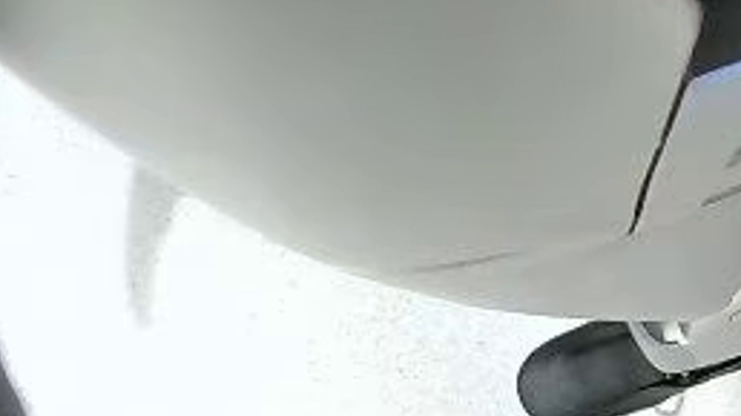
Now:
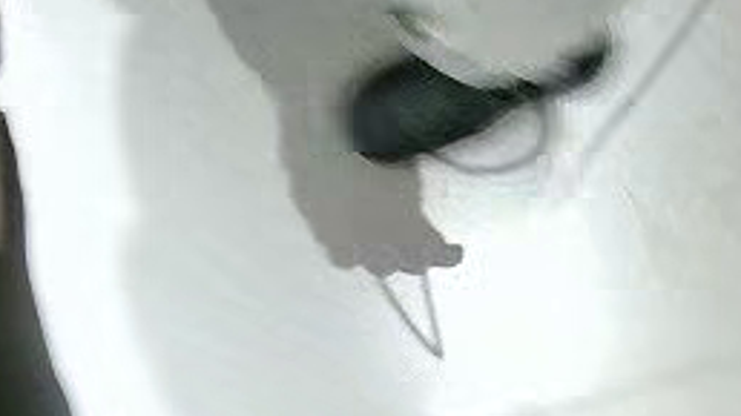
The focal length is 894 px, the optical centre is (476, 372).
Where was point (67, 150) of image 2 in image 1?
out of view
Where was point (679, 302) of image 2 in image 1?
out of view
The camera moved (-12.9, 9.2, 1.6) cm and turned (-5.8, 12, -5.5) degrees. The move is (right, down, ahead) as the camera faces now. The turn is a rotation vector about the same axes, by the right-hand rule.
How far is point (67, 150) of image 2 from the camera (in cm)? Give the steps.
In image 1: out of view, so can't triangulate
Estimated depth ≈ 59.3 cm
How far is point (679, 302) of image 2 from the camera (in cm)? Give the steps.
In image 1: out of view, so can't triangulate
Estimated depth ≈ 63.8 cm
